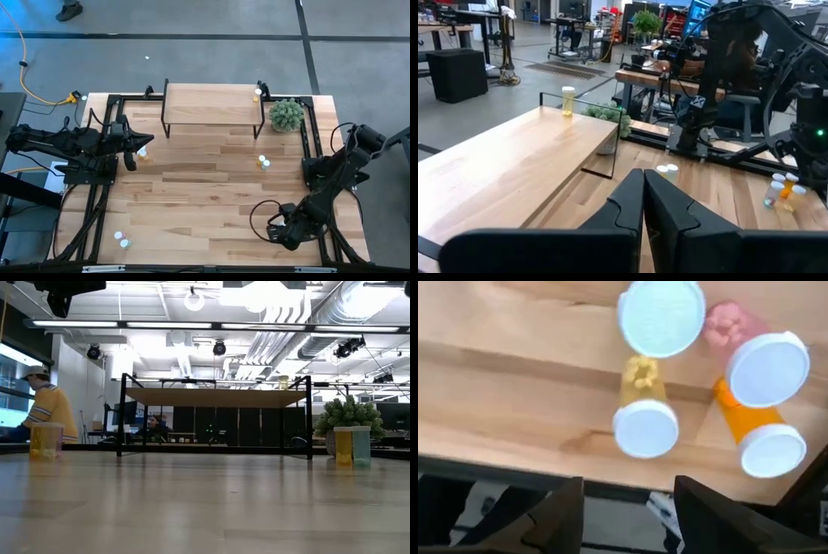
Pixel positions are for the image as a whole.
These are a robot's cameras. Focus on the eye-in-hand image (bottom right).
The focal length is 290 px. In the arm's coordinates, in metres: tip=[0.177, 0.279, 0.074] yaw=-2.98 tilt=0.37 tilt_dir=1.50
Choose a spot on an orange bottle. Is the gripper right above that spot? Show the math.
Orange bottle: pixel (756, 430)
Spot straight below the gripper: (637, 376)
Error right in the image ≈ 0.051 m
Error up in the image ≈ 0.009 m (as if seen from straight overhead; perspective puts the point's pixel below the landing spot)
Image right, in the arm's axes = (cos(yaw), sin(yaw)) = (cos(-2.98), sin(-2.98)) = (-0.987, -0.161)
Image up, in the arm's axes = (-sin(yaw), cos(yaw)) = (0.161, -0.987)
Move = error right × image right + error up × image up = 0.051 × (-0.987, -0.161) + 0.009 × (0.161, -0.987) = (-0.049, -0.017) m
New position = tip + move = (0.177, 0.279) + (-0.049, -0.017) = (0.128, 0.262) m
Distance to move = √((-0.049)² + (-0.017)²) = 0.052 m
Lined up (within 0.02 m)? 0.052 ≥ 0.02, so no
